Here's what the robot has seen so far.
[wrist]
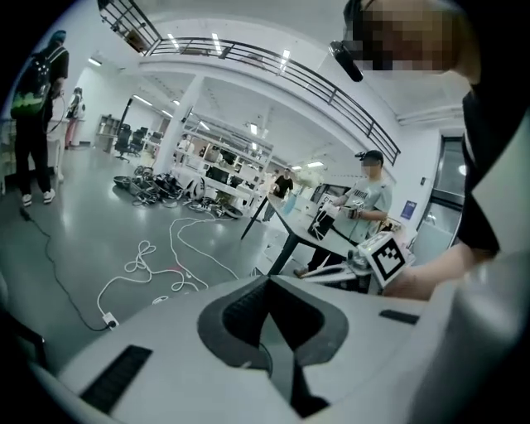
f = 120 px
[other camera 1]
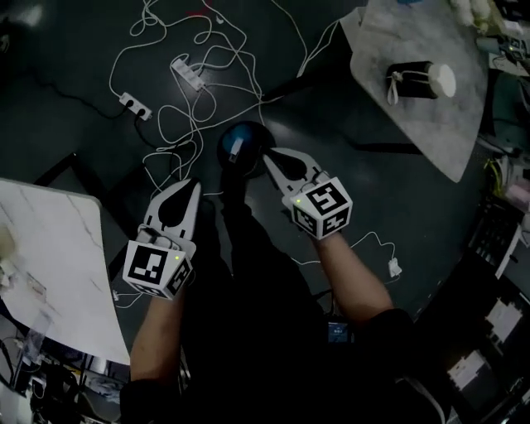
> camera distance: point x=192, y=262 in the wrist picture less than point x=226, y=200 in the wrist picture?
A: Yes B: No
A
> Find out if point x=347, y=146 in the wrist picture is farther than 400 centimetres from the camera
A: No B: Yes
A
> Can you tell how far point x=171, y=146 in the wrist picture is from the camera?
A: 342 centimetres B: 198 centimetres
B
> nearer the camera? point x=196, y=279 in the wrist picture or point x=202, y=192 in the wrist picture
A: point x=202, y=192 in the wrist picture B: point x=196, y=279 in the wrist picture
B
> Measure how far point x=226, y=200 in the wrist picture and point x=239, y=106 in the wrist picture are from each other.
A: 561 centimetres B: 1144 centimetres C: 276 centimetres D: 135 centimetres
C
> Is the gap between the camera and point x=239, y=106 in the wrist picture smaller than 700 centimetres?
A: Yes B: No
A
